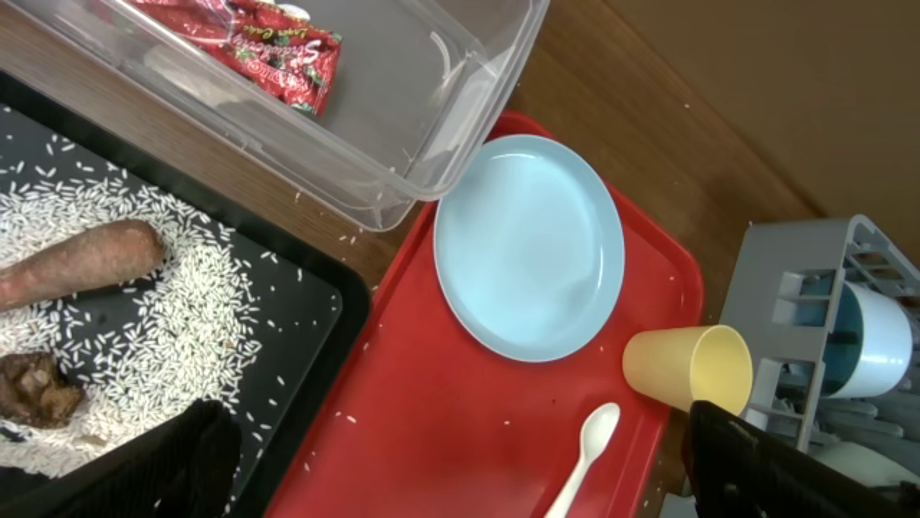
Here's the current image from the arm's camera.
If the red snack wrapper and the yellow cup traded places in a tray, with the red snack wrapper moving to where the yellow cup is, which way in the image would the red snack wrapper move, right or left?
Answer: right
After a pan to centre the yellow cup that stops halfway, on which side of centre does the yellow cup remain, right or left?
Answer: right
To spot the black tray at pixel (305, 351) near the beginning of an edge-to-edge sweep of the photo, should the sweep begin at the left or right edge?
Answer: left
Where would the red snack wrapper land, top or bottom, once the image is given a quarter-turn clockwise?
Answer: top
